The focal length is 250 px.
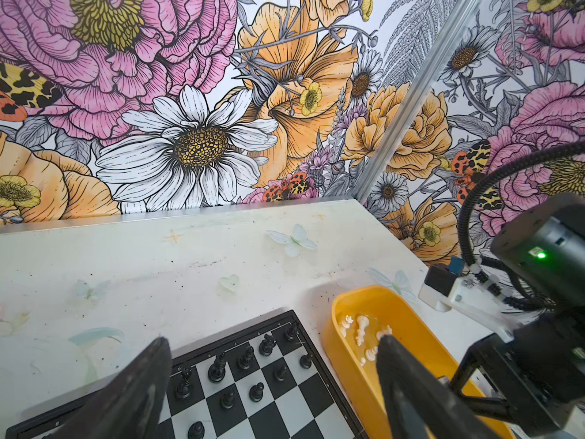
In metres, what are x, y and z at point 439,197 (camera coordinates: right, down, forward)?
(0.400, -0.058, 0.706)

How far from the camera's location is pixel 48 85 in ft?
0.969

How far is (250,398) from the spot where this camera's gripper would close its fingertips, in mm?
242

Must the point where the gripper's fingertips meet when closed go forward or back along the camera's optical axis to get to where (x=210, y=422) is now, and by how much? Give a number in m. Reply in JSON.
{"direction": "forward", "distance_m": 0.162}

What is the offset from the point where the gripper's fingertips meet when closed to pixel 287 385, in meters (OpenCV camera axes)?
(0.000, 0.144, 0.218)

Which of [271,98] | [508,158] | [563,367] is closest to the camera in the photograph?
[563,367]

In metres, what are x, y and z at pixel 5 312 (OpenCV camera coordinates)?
(-0.341, 0.104, 0.272)

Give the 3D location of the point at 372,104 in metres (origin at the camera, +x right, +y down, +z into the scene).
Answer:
(0.206, -0.284, 0.654)

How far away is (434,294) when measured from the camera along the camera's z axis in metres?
0.313

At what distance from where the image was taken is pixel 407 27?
0.563 m

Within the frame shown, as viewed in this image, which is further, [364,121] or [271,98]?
[364,121]

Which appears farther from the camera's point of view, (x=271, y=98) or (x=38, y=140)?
(x=271, y=98)

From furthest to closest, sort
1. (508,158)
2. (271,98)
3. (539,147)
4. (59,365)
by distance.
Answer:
(508,158)
(539,147)
(271,98)
(59,365)

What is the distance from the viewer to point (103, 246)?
0.381m

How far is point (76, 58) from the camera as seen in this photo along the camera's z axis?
295 mm

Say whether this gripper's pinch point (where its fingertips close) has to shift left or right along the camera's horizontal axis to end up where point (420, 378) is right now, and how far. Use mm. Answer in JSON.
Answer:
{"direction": "right", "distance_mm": 43}

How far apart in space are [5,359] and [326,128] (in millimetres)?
644

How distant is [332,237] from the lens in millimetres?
622

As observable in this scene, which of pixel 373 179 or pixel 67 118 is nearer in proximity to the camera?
pixel 67 118

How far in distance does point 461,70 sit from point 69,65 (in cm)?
79.5

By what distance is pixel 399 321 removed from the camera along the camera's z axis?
0.442 metres

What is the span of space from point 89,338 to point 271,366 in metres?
0.224

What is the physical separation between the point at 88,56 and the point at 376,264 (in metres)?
0.631

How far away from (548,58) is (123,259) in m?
0.868

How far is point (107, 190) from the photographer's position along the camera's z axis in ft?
1.368

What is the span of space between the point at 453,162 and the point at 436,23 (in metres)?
0.314

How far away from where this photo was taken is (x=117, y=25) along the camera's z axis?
0.977ft
